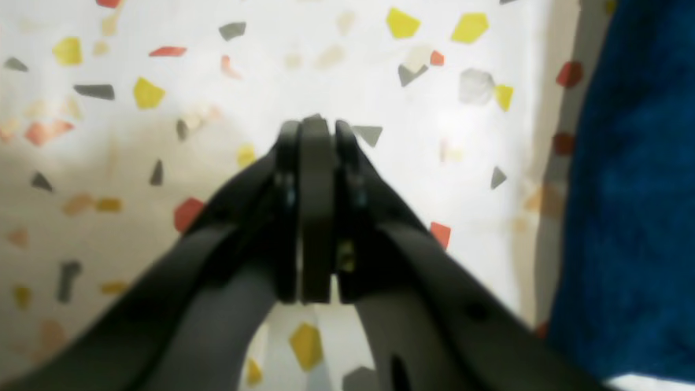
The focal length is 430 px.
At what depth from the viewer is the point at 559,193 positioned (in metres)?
0.153

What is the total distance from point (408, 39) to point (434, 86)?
0.021 metres

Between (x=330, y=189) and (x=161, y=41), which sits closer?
(x=330, y=189)

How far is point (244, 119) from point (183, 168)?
0.029 meters

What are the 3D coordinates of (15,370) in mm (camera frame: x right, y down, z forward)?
(-118, 62, 144)

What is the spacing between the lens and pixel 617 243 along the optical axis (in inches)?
5.76

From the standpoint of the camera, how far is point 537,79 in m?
0.157

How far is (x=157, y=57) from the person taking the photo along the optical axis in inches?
6.22

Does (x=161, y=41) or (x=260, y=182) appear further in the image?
(x=161, y=41)

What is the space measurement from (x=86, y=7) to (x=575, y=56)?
0.187m

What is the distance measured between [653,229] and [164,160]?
168 mm

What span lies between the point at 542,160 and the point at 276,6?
4.43 inches

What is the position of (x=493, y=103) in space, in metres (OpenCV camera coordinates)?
(0.051, -0.033, 0.156)

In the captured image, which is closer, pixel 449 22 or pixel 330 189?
pixel 330 189

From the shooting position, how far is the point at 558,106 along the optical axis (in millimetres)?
156

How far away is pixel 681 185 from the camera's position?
0.147 meters

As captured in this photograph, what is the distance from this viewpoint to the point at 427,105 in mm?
156

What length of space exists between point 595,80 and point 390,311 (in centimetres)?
12.4

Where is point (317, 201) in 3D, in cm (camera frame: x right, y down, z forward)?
(-0.7, 0.1, 9.5)

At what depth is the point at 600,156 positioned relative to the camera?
149 mm

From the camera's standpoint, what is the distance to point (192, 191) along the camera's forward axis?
153 millimetres
